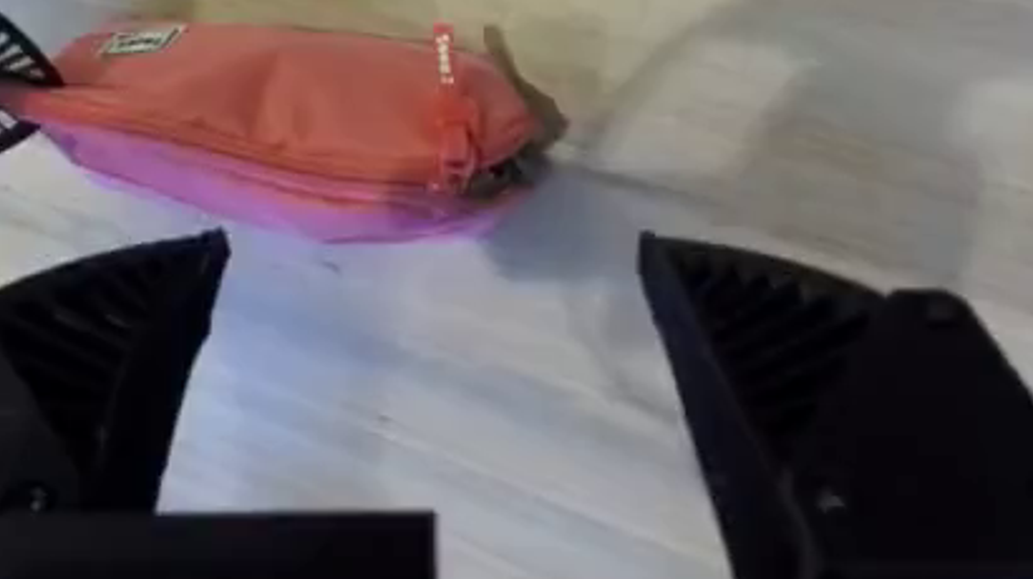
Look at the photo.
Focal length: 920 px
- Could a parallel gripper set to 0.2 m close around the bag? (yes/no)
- Yes
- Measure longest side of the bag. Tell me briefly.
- 0.211 m, roughly.
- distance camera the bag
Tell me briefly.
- Close to 0.349 m.
